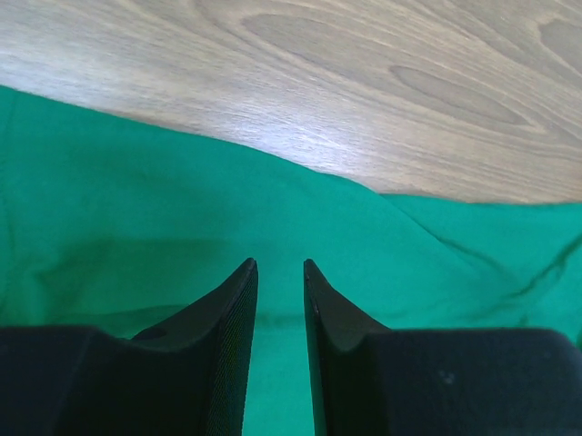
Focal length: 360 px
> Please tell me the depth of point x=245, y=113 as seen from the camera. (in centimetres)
Approx. 18.1 cm
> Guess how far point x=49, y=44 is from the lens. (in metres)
Approx. 0.139 m
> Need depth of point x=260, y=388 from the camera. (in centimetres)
Approx. 21.7 cm
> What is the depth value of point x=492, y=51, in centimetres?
Approx. 25.7 cm
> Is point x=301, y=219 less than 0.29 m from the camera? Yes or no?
Yes
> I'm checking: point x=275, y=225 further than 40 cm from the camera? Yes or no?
No
